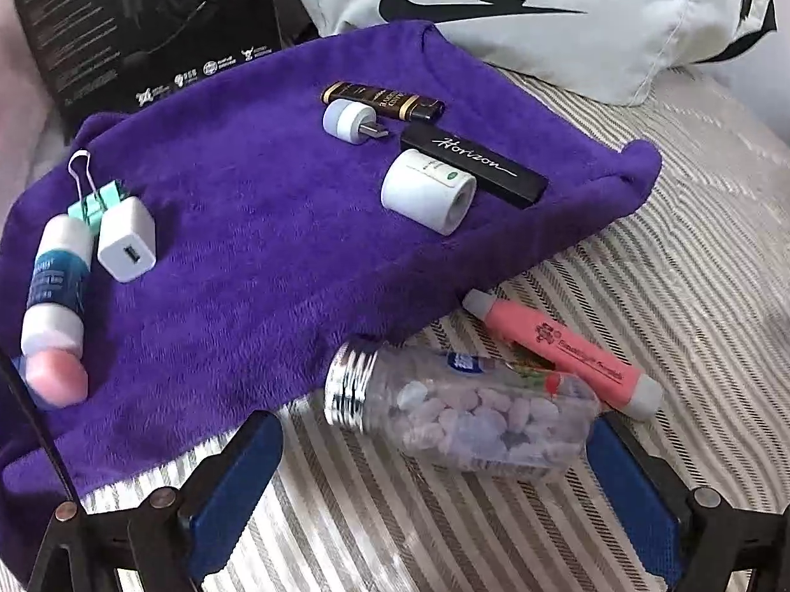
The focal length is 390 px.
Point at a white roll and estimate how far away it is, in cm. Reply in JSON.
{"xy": [429, 190], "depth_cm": 15.3}
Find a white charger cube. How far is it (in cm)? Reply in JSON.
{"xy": [127, 245], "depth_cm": 14.2}
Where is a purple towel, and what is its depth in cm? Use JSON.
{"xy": [263, 247], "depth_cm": 16.7}
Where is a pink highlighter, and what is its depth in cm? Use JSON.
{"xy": [562, 355], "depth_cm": 14.0}
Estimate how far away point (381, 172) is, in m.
0.194
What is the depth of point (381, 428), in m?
0.112
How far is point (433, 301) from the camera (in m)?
0.141
